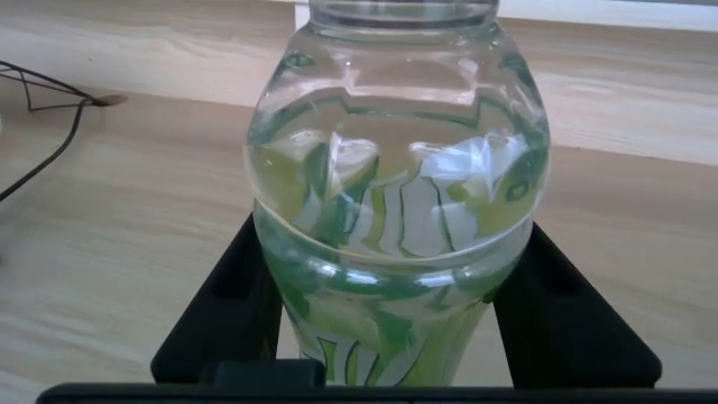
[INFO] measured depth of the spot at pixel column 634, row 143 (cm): 43.1
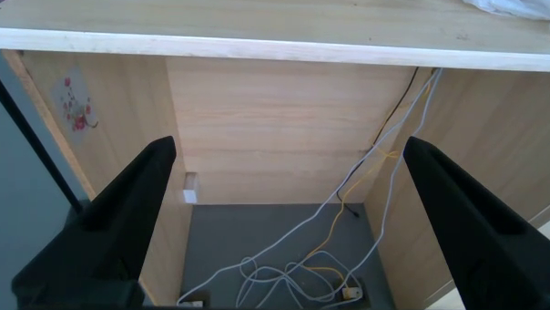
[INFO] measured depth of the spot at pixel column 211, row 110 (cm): 91.0
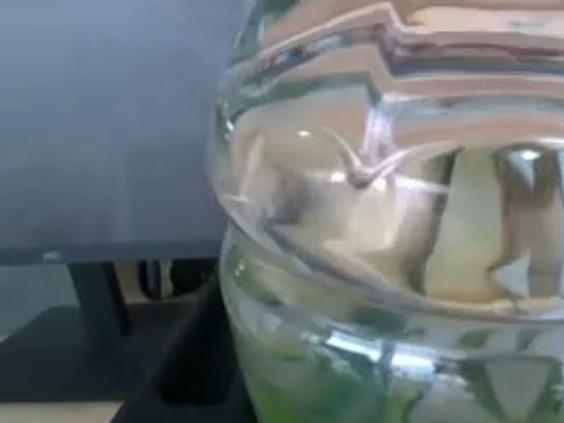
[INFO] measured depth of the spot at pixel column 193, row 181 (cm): 62.7
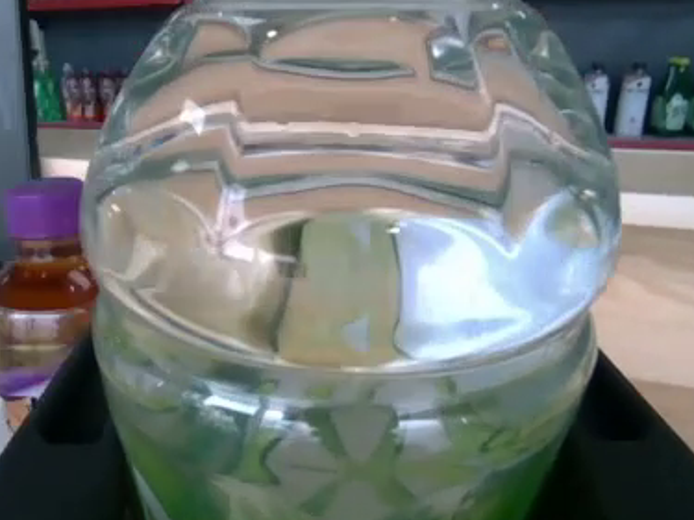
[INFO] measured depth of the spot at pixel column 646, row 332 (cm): 49.3
